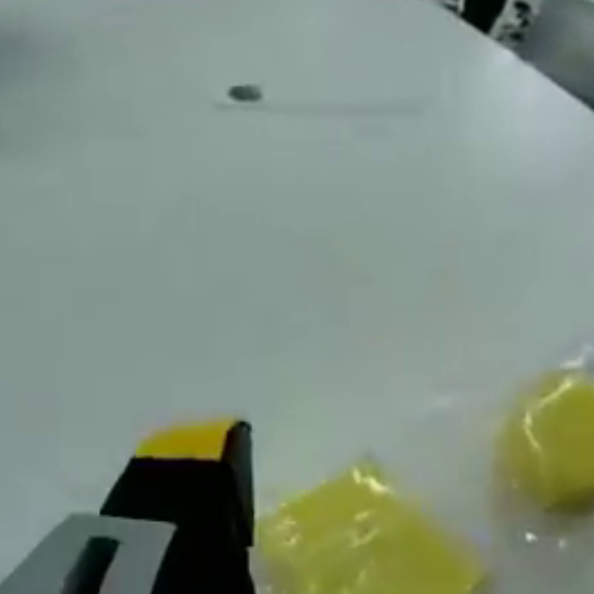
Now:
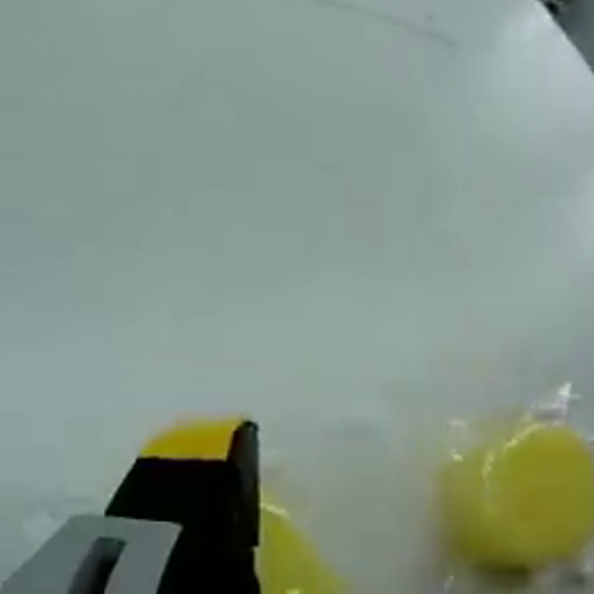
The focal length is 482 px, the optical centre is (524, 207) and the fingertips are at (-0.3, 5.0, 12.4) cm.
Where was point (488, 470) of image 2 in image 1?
[529, 425]
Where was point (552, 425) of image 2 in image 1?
[579, 379]
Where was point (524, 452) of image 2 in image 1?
[559, 404]
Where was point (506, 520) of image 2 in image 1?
[556, 464]
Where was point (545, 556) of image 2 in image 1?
out of view
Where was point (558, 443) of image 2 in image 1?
[588, 392]
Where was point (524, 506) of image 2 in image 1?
[569, 448]
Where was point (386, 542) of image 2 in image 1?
[464, 498]
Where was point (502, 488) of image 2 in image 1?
[545, 438]
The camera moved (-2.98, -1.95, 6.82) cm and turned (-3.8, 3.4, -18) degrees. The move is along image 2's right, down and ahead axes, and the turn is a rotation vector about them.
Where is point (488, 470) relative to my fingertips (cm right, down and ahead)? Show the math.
In image 1: (529, 425)
Lens distortion: too large to triangulate
Depth ~ 18.8 cm
Right of the camera ~ -1.6 cm
Down from the camera ~ 11.5 cm
From the fingertips = (right, down, depth) - fingertips = (-1.6, 11.5, 18.8) - (-0.3, 5.0, 12.4) = (-1.3, 6.5, 6.4) cm
Would closing now pinch that exact spot? no
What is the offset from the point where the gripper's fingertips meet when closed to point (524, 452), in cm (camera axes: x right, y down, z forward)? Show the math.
In image 1: (559, 404)
Lens distortion: too large to triangulate
Depth ~ 20.2 cm
Right of the camera ~ 0.0 cm
Down from the camera ~ 11.3 cm
From the fingertips = (right, down, depth) - fingertips = (0.0, 11.3, 20.2) - (-0.3, 5.0, 12.4) = (0.3, 6.3, 7.8) cm
Would closing now pinch that exact spot? no
